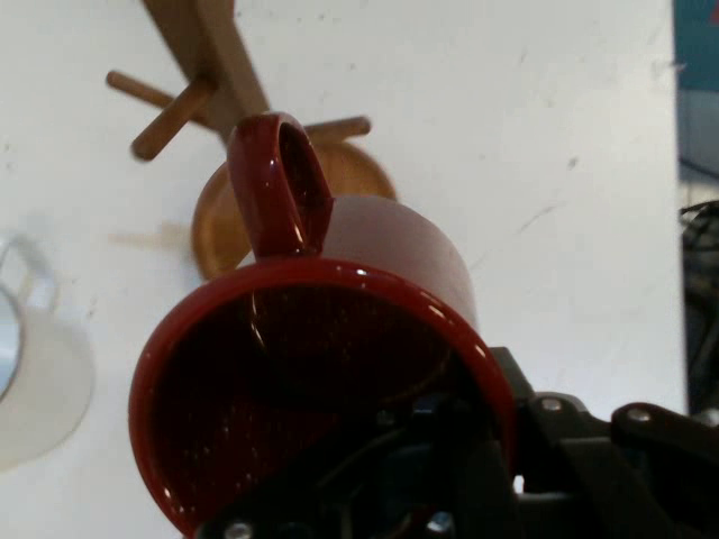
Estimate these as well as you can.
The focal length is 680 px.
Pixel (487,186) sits 48.0 cm from the camera.
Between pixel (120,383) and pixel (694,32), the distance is 90.7 cm.
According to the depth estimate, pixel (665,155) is 47.2 cm from the camera.
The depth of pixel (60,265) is 49.6 cm.
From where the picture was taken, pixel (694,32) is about 96.4 cm away.
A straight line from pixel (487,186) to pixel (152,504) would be 30.6 cm long.
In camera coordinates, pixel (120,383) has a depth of 46.0 cm.
